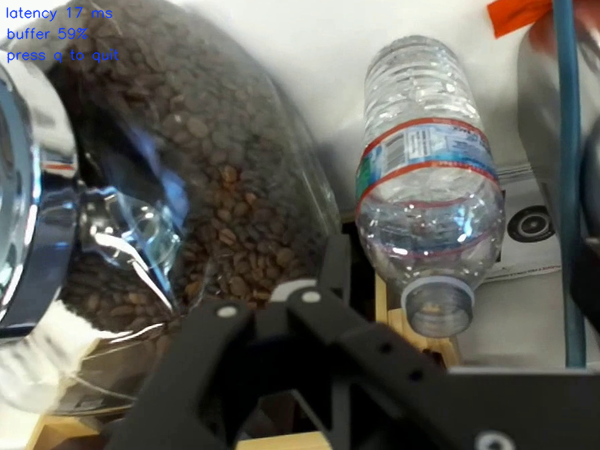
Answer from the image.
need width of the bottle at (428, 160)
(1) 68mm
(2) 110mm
(1) 68mm
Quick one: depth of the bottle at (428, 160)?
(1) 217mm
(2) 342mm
(1) 217mm
